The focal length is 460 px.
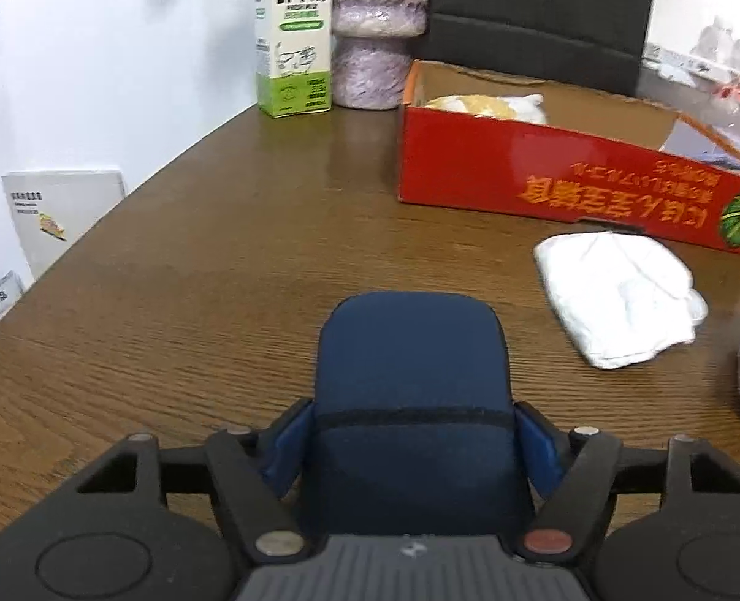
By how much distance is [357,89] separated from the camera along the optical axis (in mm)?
515

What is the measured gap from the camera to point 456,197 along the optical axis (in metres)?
0.312

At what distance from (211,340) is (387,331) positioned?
0.316ft

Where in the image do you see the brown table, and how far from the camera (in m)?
(173, 288), 0.240 m

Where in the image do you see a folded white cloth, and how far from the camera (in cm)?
(620, 300), 20.6 cm

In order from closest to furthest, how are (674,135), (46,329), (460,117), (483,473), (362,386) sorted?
(483,473) < (362,386) < (46,329) < (460,117) < (674,135)

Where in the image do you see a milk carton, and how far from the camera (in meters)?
(295, 24), 0.435 meters

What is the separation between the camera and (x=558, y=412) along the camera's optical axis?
0.583ft

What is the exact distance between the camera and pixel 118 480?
0.081 m

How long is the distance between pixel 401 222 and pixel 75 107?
794 millimetres

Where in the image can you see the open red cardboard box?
[541, 177]

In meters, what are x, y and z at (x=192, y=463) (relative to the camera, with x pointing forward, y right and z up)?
(0.093, -0.041, -0.036)

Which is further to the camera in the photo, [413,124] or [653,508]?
[413,124]

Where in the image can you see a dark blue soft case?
[412, 355]

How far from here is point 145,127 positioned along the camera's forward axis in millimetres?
713

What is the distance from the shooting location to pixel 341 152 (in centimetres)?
40.4

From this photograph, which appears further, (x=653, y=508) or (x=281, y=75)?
(x=281, y=75)

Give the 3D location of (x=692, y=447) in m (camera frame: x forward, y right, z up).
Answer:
(0.079, 0.071, -0.033)

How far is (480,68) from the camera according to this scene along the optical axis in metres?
0.470

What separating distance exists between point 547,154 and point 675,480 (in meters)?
0.256

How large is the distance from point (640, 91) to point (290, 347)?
1.715ft

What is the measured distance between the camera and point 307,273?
253 mm
